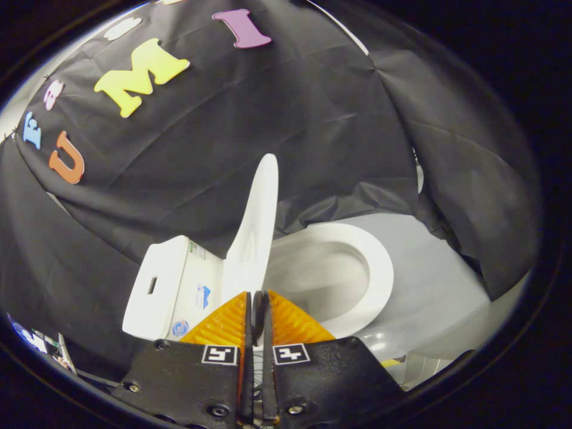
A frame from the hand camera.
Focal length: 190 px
| the surface at (281, 190) behind the tank at (158, 286) (depth) (millimeters) | 671 |
| farther target (the bowl at (318, 274), the surface at (204, 265)) | bowl at (318, 274) |
| the surface at (320, 233)/the surface at (112, 257) closer to camera | surface at (320, 233) |
